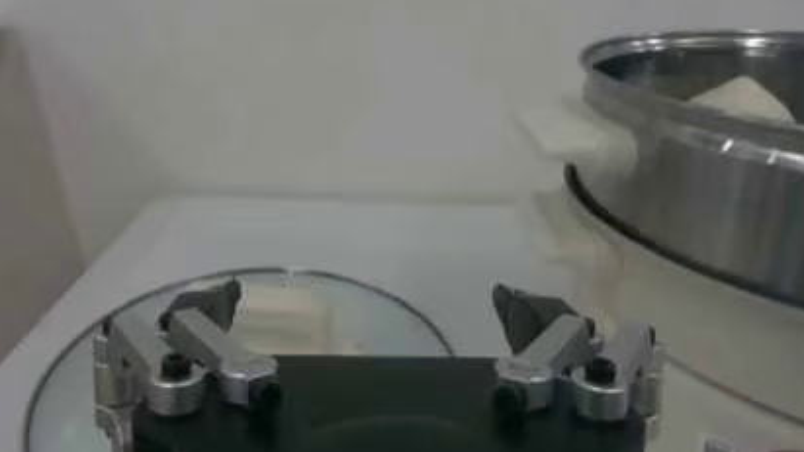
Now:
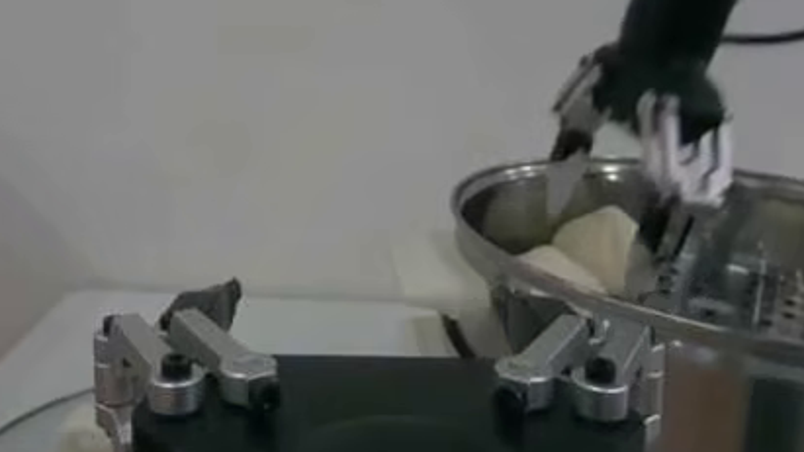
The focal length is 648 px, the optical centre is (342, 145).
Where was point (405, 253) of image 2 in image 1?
[527, 114]
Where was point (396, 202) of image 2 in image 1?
[479, 102]
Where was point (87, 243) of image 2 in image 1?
[168, 149]
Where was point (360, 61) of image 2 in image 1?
out of view
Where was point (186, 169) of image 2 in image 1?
[265, 71]
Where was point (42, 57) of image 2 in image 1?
out of view
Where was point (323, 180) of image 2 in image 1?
[405, 81]
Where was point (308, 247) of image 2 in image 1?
[388, 150]
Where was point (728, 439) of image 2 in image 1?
out of view
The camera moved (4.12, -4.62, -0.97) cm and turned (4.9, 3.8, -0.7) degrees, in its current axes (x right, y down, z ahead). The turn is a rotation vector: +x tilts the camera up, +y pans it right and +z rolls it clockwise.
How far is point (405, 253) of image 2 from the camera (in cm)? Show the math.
Match in image 1: (527, 114)
Lens distortion: small
Without the rotation = (527, 114) rotated by (-4.9, -3.8, 0.7) degrees = (481, 171)
Parallax in y = 171 - 253 = -82 px
Pixels from centre = 171 - 145 = 26 px
Depth = (focal length * move down - pixels from centre * move ahead) / parallax = (648 * (-4.62) - 26 * (-0.97)) / (-82) = (-2993.76 - (-25.22)) / (-82) = -2968.54 / (-82) = 36.2 cm
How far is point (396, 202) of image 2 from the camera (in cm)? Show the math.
Match in image 1: (479, 102)
Lens distortion: small
Without the rotation = (479, 102) rotated by (-4.9, -3.8, 0.7) degrees = (435, 159)
Parallax in y = 159 - 202 = -43 px
Pixels from centre = 159 - 145 = 14 px
Depth = (focal length * move down - pixels from centre * move ahead) / parallax = (648 * (-4.62) - 14 * (-0.97)) / (-43) = (-2993.76 - (-13.58)) / (-43) = -2980.18 / (-43) = 69.3 cm
